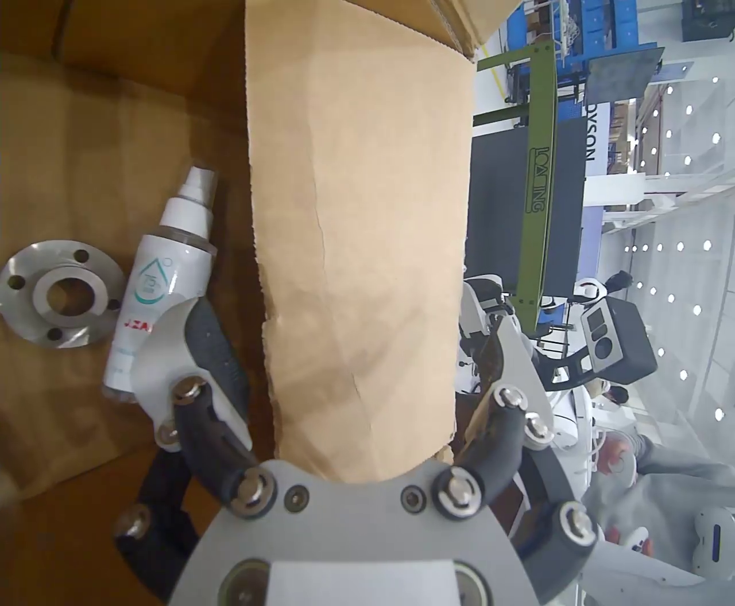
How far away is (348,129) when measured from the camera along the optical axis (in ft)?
0.387

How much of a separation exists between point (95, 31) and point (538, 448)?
24.1cm

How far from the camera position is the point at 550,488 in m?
0.068

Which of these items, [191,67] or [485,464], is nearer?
[485,464]

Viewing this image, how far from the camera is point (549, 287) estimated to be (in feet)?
3.526

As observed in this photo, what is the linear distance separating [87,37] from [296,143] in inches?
4.59

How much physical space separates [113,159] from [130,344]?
10.5 centimetres

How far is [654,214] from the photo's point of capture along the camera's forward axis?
4.041m

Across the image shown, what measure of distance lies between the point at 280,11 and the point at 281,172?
0.060m

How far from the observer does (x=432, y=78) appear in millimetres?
131

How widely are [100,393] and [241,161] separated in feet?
0.599

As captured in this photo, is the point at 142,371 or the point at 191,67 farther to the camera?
the point at 191,67

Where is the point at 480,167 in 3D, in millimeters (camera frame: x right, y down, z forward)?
(557, -629, 1224)

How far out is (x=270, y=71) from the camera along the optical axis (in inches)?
4.01

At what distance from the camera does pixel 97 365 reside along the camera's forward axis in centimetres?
15.0

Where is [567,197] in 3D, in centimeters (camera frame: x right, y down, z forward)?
(83.1, -43.1, 104.9)

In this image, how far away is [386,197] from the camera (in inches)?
5.23

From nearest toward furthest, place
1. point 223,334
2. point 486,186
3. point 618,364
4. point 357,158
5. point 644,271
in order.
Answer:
1. point 223,334
2. point 357,158
3. point 618,364
4. point 486,186
5. point 644,271

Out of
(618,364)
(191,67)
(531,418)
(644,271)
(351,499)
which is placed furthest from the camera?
(644,271)

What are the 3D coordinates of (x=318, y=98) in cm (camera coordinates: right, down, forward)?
(-1.6, -8.5, 11.0)

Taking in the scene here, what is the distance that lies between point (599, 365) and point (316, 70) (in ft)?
0.913

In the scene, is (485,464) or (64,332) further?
(64,332)

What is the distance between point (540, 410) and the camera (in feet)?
0.268
